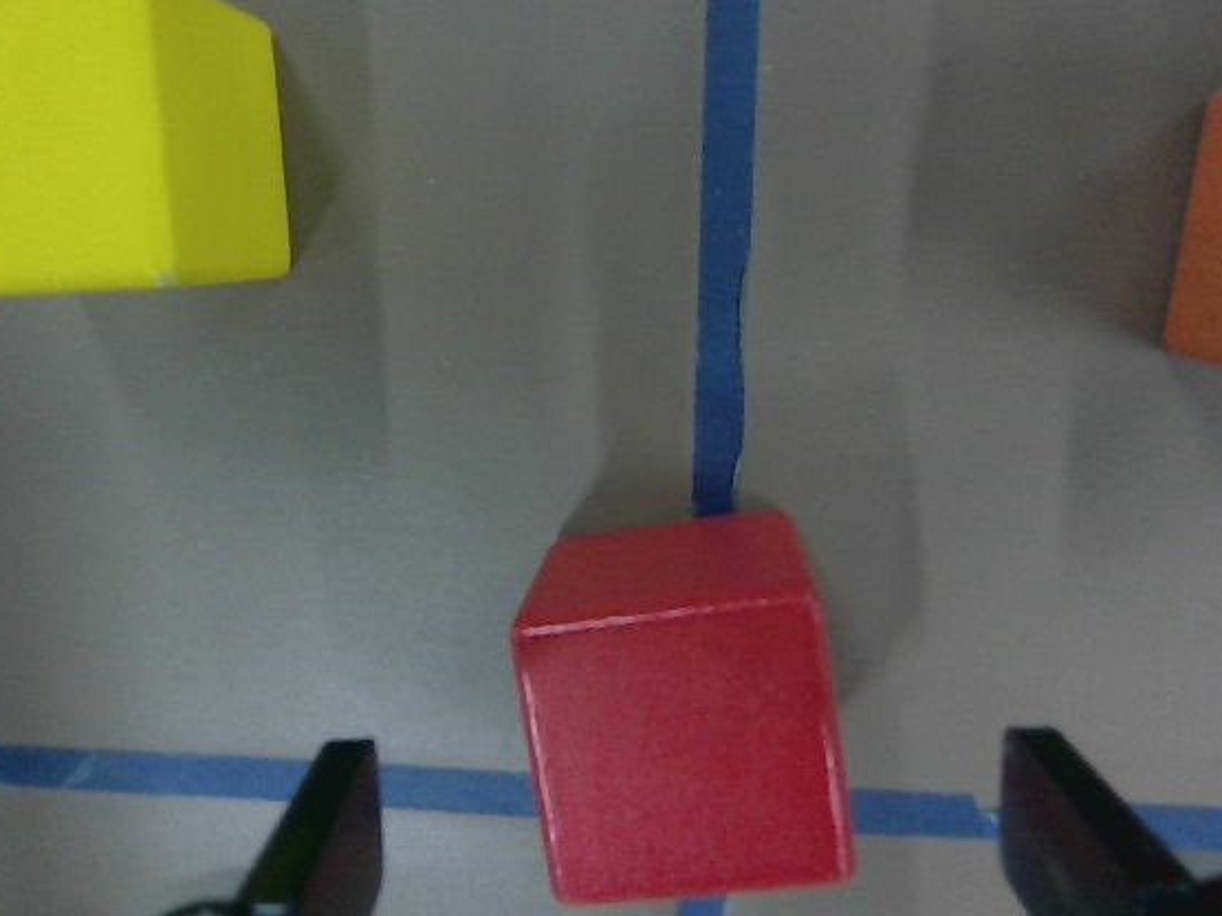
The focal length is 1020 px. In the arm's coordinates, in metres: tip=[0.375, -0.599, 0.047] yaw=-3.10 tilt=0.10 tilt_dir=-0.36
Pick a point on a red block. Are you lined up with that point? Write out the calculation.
Red block: pixel (674, 679)
Going straight down, the gripper lands at: (683, 753)
Gap right in the picture ≈ -0.001 m
Gap up in the picture ≈ 0.012 m
Picture right, in the arm's axes = (cos(yaw), sin(yaw)) = (cos(-3.10), sin(-3.10)) = (-0.999, -0.042)
Picture up, in the arm's axes = (-sin(yaw), cos(yaw)) = (0.042, -0.999)
Move = gap right * picture right + gap up * picture up = -0.001 * (-0.999, -0.042) + 0.012 * (0.042, -0.999) = (0.002, -0.012) m
Goal = tip + move = (0.375, -0.599) + (0.002, -0.012) = (0.377, -0.611) m
Length of the move = sqrt(0.002^2 + (-0.012)^2) = 0.012 m
Lined up (within 0.02 m)? 0.012 < 0.02, so yes
